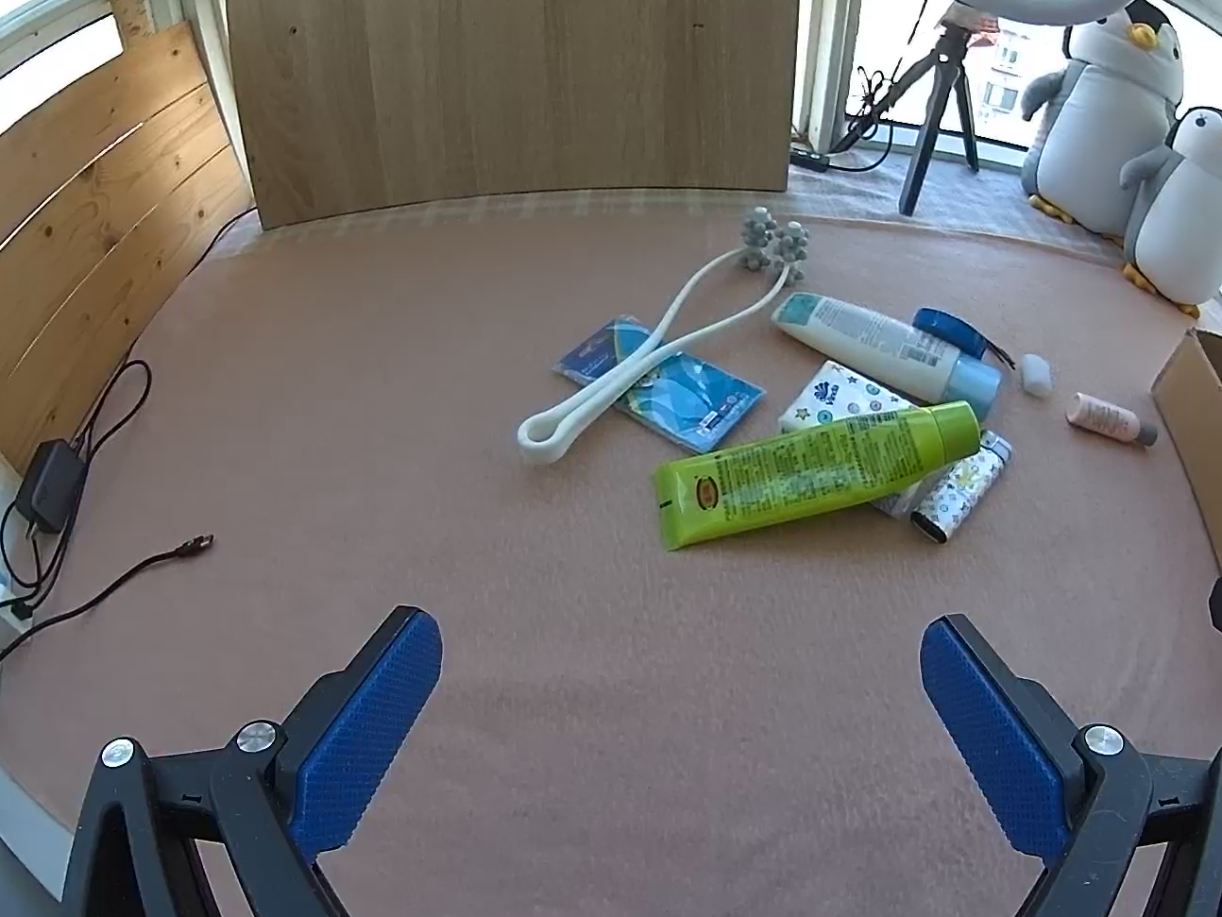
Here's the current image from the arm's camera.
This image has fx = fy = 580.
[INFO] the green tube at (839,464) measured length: 15.6 cm
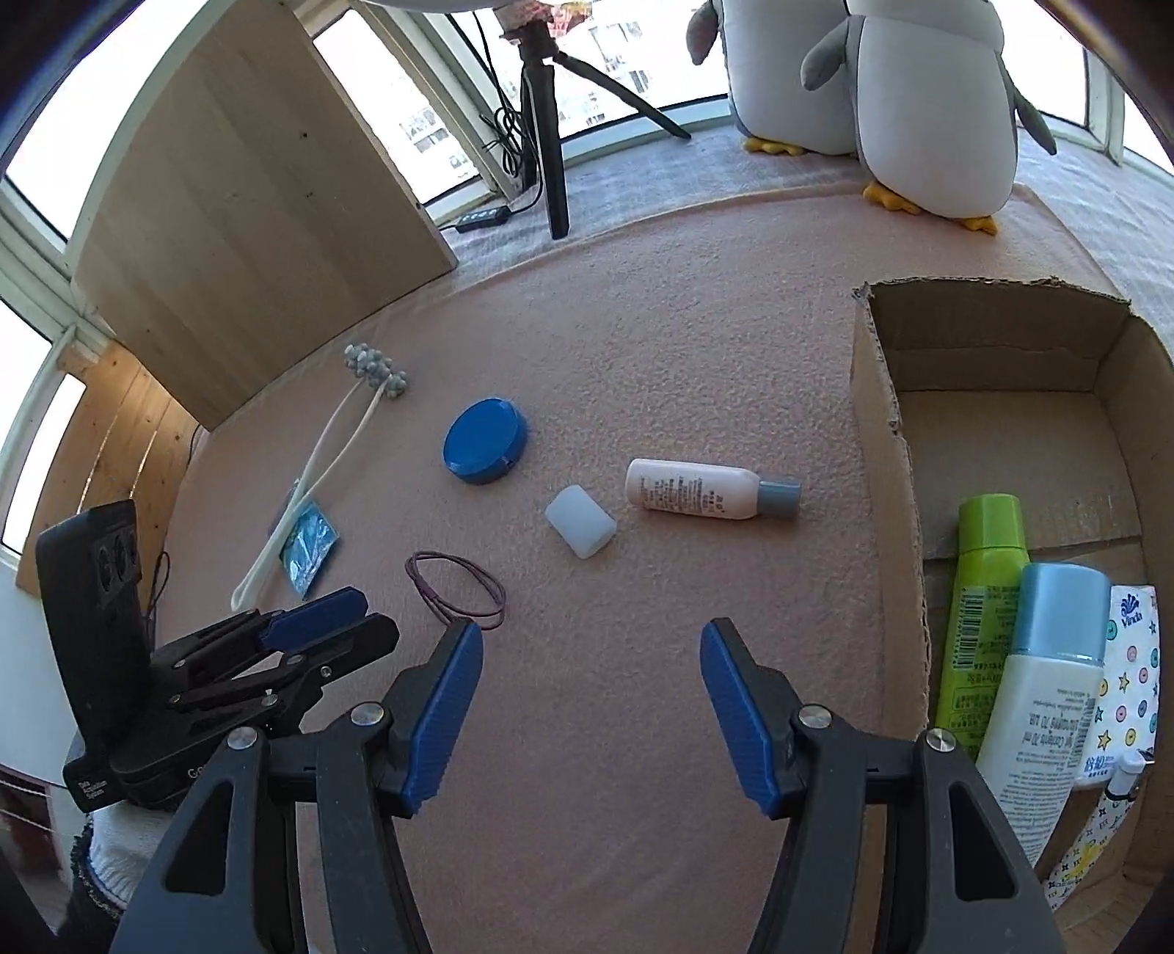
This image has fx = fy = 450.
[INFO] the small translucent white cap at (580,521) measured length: 3.2 cm
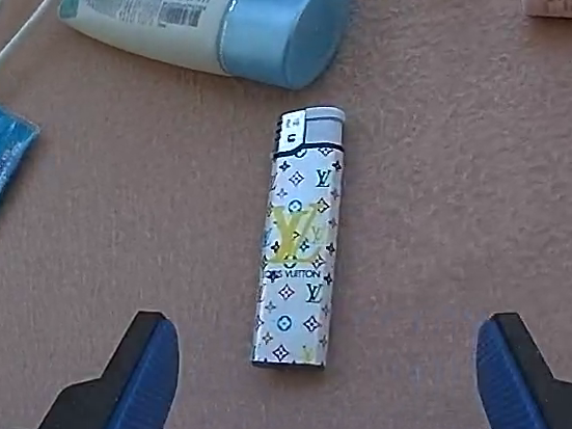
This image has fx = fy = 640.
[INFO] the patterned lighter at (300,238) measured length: 8.1 cm
